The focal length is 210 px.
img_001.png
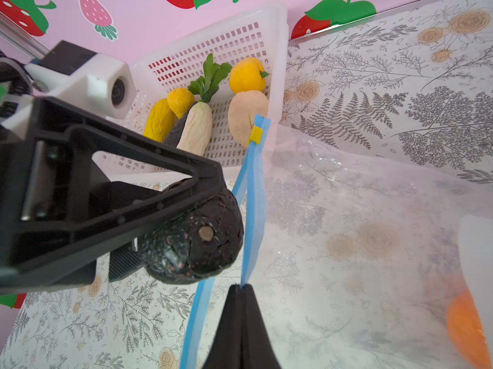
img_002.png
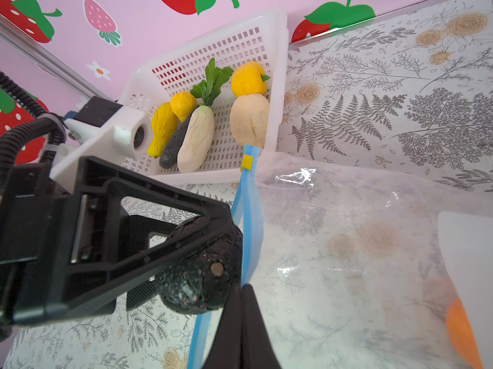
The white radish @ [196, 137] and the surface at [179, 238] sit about 29cm from each other.
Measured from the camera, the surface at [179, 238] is 11cm away.
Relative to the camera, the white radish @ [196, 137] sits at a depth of 37cm.
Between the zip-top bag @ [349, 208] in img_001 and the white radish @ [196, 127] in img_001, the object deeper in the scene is the white radish.
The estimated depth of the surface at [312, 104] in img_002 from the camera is 35cm.
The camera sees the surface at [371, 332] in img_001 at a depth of 22cm.
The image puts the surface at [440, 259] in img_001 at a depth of 22cm.
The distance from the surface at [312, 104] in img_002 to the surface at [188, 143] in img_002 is 22cm.
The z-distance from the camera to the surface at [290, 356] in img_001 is 24cm.
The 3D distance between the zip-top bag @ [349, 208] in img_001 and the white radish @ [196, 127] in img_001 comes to 27cm.
